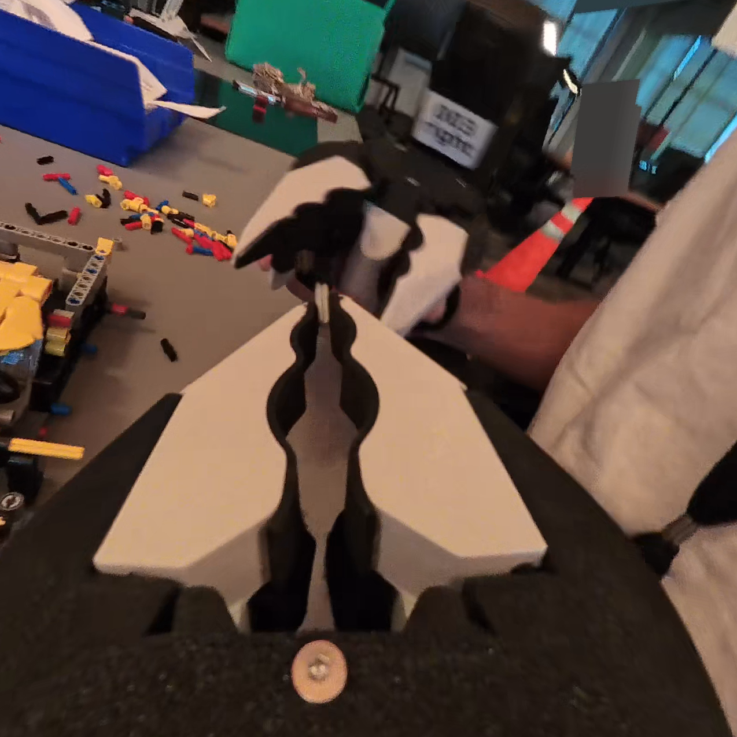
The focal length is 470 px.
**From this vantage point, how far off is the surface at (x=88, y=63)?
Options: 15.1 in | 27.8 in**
15.1 in

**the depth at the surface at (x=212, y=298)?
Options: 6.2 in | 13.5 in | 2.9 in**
13.5 in

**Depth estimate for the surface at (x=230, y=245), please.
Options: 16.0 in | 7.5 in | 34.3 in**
16.0 in

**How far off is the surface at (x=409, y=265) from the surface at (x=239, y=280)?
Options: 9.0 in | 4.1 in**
9.0 in

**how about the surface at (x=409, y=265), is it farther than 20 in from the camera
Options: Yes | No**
No

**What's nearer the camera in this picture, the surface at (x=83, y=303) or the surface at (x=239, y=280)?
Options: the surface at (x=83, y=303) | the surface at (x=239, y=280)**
the surface at (x=83, y=303)

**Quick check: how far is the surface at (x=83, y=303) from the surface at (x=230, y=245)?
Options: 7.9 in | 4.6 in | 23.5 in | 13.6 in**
7.9 in

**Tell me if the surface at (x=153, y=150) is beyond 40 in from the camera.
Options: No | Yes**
No

